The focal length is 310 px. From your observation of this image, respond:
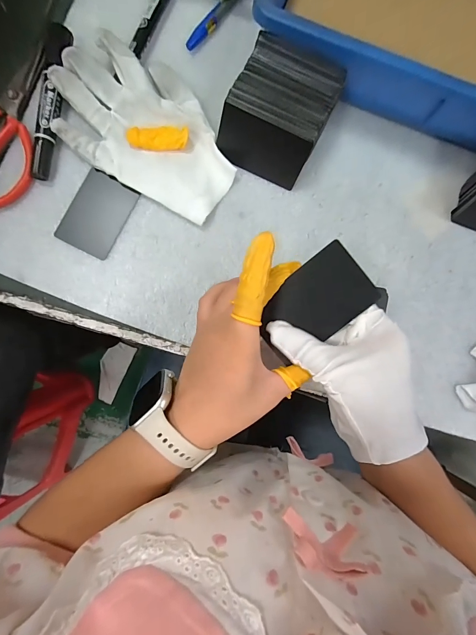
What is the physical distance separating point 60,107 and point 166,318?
0.220m

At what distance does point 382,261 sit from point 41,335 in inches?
17.33

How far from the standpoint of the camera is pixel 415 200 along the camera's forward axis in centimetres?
32.8

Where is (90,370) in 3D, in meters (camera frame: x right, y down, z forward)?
(-0.469, 0.169, 1.003)

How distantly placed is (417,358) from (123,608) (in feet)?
0.998

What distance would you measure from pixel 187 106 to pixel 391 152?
0.695 feet

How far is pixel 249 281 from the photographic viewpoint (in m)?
0.192

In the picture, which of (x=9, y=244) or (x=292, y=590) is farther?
(x=9, y=244)

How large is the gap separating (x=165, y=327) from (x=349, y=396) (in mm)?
176

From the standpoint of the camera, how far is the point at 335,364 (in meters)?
0.210

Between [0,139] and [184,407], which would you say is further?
[0,139]

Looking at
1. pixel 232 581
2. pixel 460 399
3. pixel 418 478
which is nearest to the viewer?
pixel 232 581

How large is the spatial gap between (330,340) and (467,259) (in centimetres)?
20.4

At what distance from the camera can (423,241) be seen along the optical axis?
1.071 ft

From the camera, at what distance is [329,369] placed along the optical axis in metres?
0.210

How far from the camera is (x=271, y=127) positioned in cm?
27.5

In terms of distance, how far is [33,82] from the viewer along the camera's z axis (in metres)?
0.297

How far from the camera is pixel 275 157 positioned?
11.63 inches

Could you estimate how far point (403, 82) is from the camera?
27.6 centimetres

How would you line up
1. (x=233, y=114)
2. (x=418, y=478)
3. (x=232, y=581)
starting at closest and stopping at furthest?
(x=232, y=581) → (x=418, y=478) → (x=233, y=114)

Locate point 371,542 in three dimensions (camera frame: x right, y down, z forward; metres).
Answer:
(0.082, 0.138, 0.193)

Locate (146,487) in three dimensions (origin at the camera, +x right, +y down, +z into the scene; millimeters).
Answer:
(-77, 143, 265)

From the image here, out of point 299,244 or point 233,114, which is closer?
point 233,114
